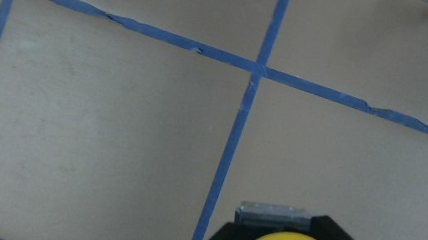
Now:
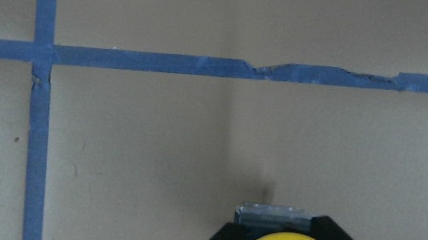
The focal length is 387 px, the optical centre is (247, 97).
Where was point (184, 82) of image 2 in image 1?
[329, 105]
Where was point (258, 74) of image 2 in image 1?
[371, 111]
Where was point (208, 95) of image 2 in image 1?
[340, 115]
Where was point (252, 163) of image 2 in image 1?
[354, 158]
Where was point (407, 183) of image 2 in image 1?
out of view
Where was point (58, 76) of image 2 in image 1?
[263, 84]
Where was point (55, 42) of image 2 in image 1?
[266, 65]
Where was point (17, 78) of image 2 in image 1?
[241, 79]
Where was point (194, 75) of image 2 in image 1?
[336, 102]
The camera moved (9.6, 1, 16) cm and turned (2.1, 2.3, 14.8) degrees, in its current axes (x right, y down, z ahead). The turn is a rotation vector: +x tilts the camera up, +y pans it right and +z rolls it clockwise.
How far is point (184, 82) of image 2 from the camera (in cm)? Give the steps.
Same point in image 1: (329, 105)
Lens distortion: small
Without the rotation = (329, 105) rotated by (-2.1, -2.3, -14.8) degrees = (314, 100)
Shift in x = 314 - 184 = 130 px
Pixels from centre = 314 - 247 = 67 px
Depth = (focal length * move right - pixels from centre * move ahead) / shift = (387 * 9.6 - 67 * 16) / 130 = (3715.2 - 1072) / 130 = 2643.2 / 130 = 20.3 cm
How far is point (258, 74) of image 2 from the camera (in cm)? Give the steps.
Same point in image 1: (371, 111)
Lens distortion: small
Without the rotation = (371, 111) rotated by (-2.1, -2.3, -14.8) degrees = (356, 95)
Shift in x = 356 - 258 = 98 px
Pixels from centre = 356 - 247 = 109 px
Depth = (focal length * move right - pixels from centre * move ahead) / shift = (387 * 9.6 - 109 * 16) / 98 = (3715.2 - 1744) / 98 = 1971.2 / 98 = 20.1 cm
